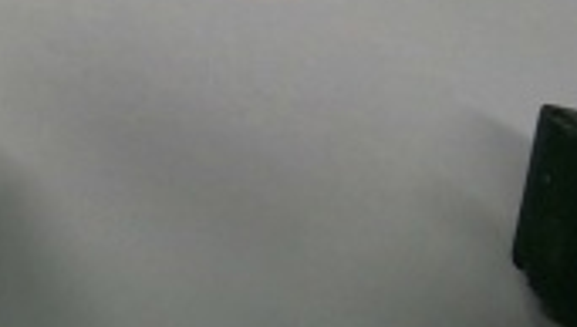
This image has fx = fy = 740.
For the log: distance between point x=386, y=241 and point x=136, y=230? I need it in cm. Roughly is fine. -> 3 centimetres
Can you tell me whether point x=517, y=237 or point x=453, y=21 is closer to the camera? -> point x=517, y=237
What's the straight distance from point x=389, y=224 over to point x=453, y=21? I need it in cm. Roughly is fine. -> 4 centimetres
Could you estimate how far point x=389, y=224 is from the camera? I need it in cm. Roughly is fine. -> 11 centimetres
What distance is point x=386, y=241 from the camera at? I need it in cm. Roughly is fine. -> 11 centimetres
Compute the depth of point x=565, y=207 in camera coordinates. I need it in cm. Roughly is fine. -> 9 centimetres
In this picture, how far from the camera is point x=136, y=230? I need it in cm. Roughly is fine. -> 10 centimetres
